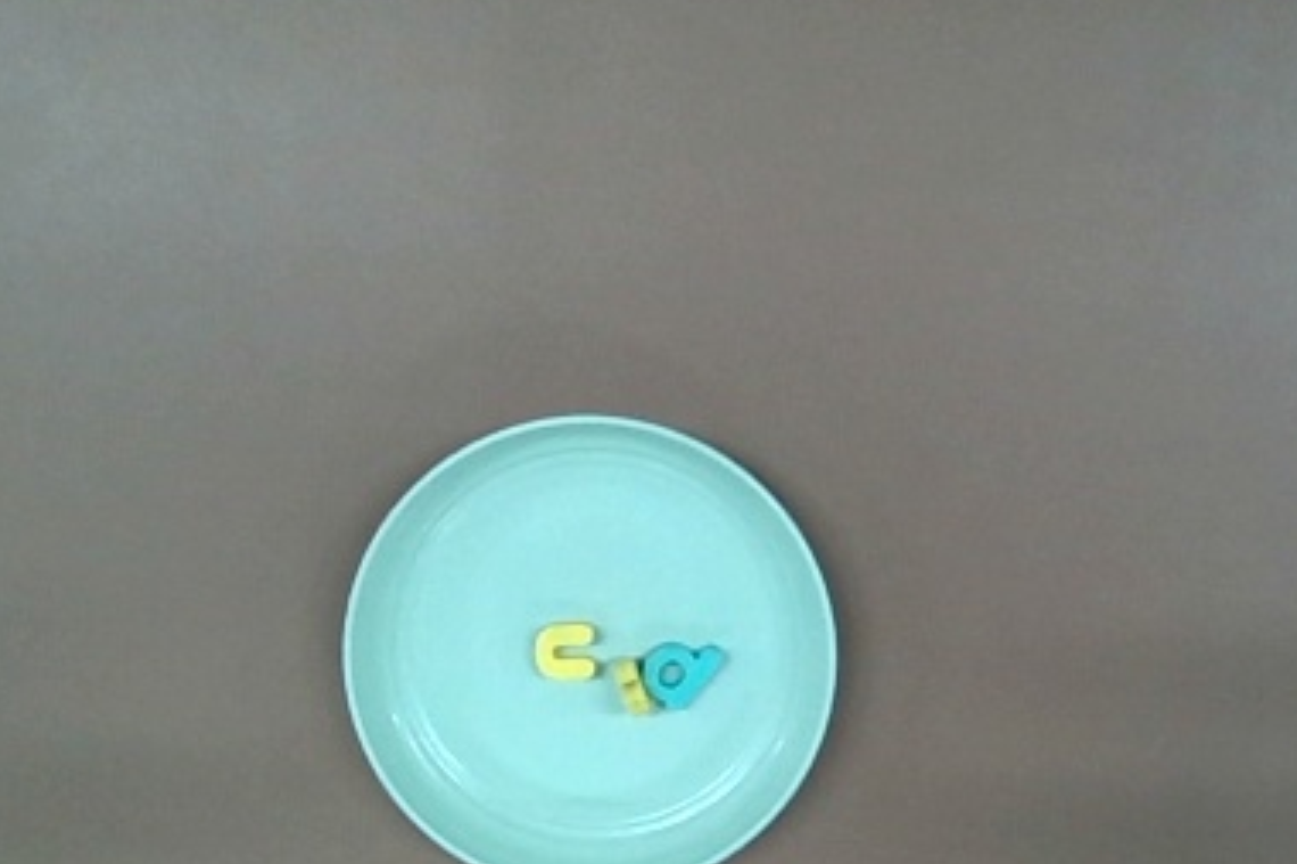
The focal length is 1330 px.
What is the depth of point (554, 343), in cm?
53.9
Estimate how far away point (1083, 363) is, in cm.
54.0
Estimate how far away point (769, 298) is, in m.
0.54
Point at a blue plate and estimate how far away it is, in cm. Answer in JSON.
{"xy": [602, 520], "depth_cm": 54.3}
